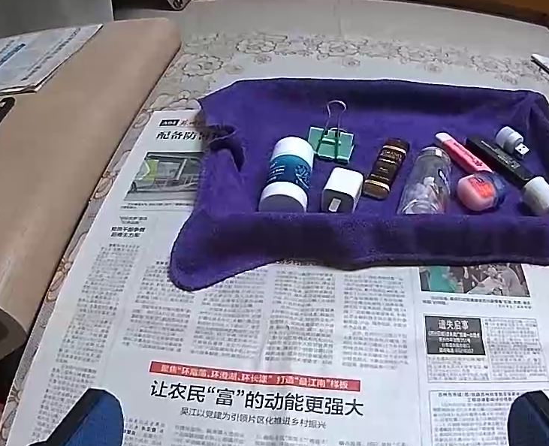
<question>distance from camera to the purple towel @ (399,237)?</question>
<answer>32.3 cm</answer>
<question>Quick one: depth of the spot @ (544,195)?</question>
<answer>34.6 cm</answer>
<question>Distance of the green binder clip @ (331,138) from the lens?</question>
<answer>41.7 cm</answer>
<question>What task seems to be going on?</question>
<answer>Picking up or arranging small items</answer>
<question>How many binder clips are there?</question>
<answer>There is one binder clip.</answer>
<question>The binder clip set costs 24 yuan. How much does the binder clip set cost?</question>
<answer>24 yuan</answer>
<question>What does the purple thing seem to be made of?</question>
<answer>It seems to be made of soft fabric.</answer>
<question>How far is the pink highlighter @ (462,152) from me, looking through this camera?</question>
<answer>40.7 cm</answer>
